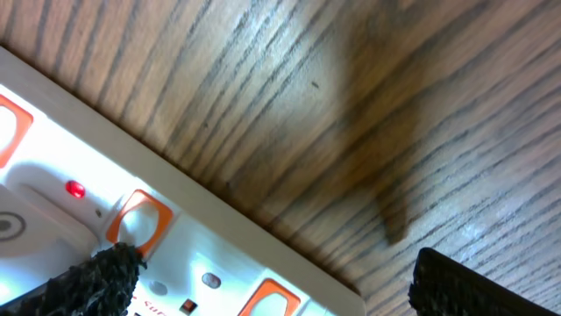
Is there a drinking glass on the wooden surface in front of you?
No, there is no drinking glass in view.
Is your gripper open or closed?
My gripper is open, with its two dark fingertips apart.
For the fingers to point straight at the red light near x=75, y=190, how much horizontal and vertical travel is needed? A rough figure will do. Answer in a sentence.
For a straight-on approach to the red light near x=75, y=190, shift the end effector 66 mm left and 23 mm up.
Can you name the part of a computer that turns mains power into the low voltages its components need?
The power supply unit
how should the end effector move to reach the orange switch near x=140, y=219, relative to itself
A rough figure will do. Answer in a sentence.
Expressed in the hand's own frame, the displacement to the orange switch near x=140, y=219 is 46 mm left, 13 mm up and 5 mm forward.
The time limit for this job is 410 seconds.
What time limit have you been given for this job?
The time limit for this job is 410 seconds.
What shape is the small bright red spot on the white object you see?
Round
